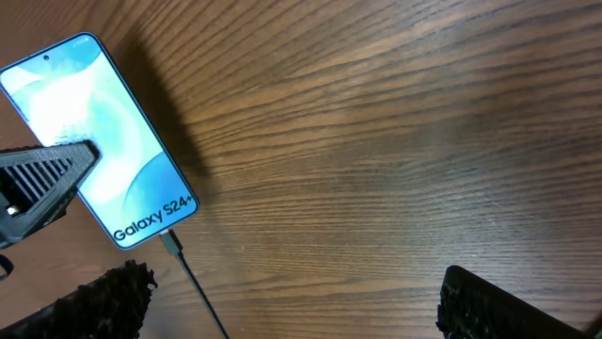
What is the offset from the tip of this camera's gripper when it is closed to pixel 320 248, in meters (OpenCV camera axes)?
(0.018, 0.030, 0.154)

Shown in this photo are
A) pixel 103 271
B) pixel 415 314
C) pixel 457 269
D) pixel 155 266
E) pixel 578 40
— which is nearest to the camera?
pixel 457 269

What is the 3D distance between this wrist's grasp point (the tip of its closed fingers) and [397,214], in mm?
128

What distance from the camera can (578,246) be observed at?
16.1 centimetres

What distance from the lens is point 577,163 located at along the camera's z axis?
14.8cm

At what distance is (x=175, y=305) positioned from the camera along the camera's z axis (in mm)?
414

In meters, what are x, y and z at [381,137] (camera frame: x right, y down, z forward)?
(0.052, -0.020, 0.190)

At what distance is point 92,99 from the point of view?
23.1 centimetres

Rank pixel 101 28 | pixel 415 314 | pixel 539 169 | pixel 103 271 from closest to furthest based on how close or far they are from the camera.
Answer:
pixel 539 169 < pixel 415 314 < pixel 101 28 < pixel 103 271

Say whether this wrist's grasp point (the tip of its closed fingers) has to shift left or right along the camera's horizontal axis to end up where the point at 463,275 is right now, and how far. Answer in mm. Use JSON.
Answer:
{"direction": "right", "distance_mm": 46}

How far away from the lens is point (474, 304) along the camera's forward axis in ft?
0.257

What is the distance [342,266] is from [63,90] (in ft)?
0.830

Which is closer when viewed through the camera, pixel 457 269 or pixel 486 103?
pixel 457 269

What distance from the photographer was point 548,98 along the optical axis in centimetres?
14.4

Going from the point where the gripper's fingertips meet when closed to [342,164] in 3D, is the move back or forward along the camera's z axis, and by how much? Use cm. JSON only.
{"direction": "forward", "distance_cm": 11.5}

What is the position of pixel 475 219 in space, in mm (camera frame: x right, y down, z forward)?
(106, 31, 181)

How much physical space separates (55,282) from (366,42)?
0.797 metres

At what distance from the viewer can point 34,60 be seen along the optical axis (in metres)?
0.218

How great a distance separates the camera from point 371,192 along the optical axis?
20.8 cm

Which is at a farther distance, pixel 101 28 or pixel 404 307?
pixel 101 28

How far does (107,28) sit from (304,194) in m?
0.230

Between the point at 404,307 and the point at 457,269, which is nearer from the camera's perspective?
the point at 457,269

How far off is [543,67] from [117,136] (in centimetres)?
27.5

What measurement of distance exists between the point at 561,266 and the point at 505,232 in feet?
0.107

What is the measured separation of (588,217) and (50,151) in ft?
1.104

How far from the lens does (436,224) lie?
0.194 meters

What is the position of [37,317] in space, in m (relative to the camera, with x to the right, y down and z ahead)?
(-0.052, 0.030, 0.060)
